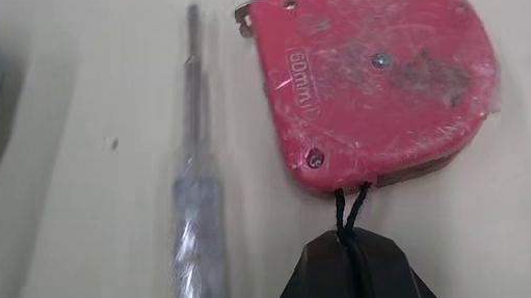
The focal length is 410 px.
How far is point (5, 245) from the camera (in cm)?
11.6
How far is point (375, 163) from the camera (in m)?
0.095
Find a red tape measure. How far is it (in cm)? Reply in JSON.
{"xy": [379, 75], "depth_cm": 10.3}
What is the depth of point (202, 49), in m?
0.136
